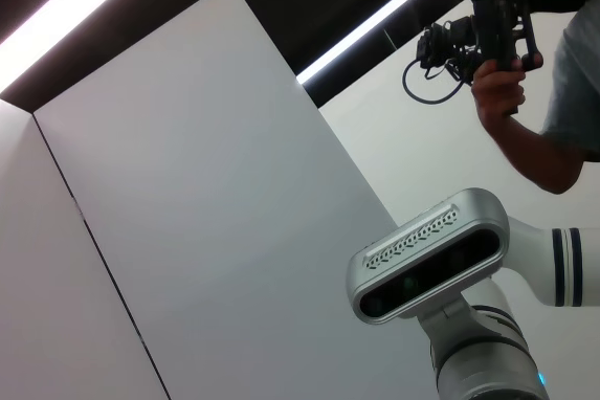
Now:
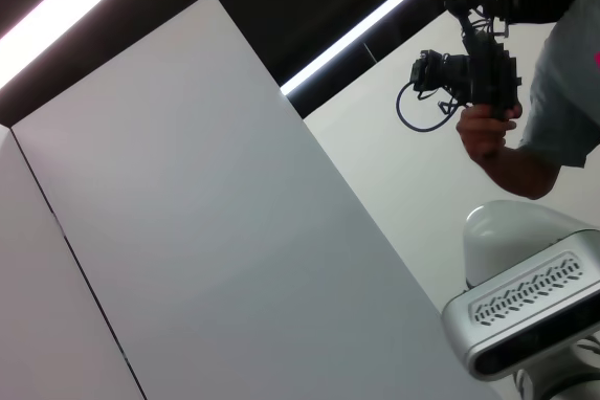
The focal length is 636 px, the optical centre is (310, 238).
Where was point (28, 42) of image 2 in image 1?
[50, 28]
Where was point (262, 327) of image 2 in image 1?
[276, 313]
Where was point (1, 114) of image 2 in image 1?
[23, 99]
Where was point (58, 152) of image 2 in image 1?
[78, 138]
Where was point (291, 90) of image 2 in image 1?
[307, 79]
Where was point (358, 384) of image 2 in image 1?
[369, 371]
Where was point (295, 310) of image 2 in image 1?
[309, 297]
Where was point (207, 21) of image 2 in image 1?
[226, 9]
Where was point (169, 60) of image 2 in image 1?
[187, 48]
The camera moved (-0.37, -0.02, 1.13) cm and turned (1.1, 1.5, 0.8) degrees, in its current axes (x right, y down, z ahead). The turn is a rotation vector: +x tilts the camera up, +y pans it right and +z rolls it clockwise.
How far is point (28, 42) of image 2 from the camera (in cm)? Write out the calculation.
In image 1: (50, 28)
Lens distortion: small
Without the rotation = (50, 28) rotated by (-1.1, -1.5, -0.8) degrees = (29, 43)
Parallax in x = 29 - 28 = 1 px, too small to triangulate
Depth ≈ 232.5 cm
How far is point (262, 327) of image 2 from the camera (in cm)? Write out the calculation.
In image 1: (276, 313)
Lens distortion: small
Without the rotation = (276, 313) rotated by (-1.1, -1.5, -0.8) degrees = (260, 326)
Parallax in x = 260 - 262 = -2 px, too small to triangulate
Depth ≈ 86.8 cm
